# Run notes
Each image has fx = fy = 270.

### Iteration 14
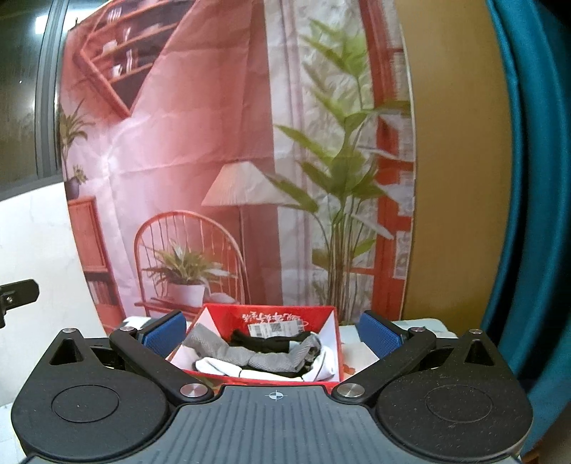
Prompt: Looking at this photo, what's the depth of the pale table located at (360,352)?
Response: about 615 millimetres

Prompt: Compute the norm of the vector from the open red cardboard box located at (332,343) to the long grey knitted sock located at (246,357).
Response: about 175 millimetres

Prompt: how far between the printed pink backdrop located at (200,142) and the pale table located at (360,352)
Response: about 734 millimetres


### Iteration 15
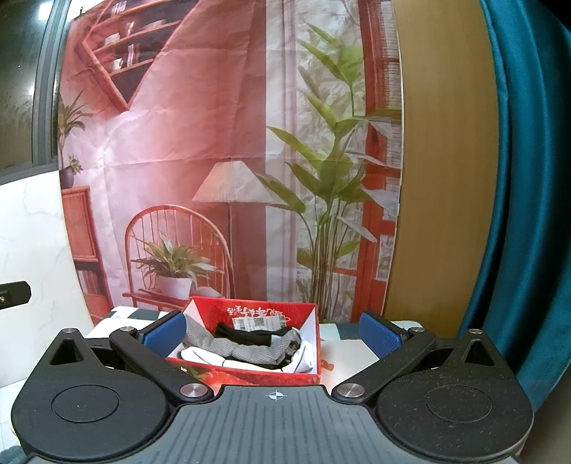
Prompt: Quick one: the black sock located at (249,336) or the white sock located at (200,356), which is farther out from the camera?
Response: the black sock

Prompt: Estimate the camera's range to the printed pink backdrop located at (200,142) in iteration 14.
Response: about 730 millimetres

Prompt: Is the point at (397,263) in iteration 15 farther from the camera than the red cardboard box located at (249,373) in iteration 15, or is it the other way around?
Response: the point at (397,263) in iteration 15

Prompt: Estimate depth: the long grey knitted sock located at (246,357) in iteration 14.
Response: about 499 millimetres

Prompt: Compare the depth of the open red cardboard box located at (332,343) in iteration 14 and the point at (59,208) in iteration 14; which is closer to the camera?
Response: the open red cardboard box located at (332,343) in iteration 14

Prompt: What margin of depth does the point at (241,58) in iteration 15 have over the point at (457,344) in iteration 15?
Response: about 569 millimetres

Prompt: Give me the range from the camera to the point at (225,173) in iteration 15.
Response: about 772 millimetres

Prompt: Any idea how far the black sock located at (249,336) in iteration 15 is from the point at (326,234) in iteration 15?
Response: about 390 millimetres

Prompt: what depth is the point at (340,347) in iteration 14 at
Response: about 469 millimetres

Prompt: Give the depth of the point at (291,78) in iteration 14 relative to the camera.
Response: about 632 millimetres

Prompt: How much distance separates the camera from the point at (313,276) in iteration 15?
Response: about 854 millimetres

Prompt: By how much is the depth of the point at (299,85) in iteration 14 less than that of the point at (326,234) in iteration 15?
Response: 169 millimetres

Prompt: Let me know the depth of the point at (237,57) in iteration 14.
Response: about 624 millimetres

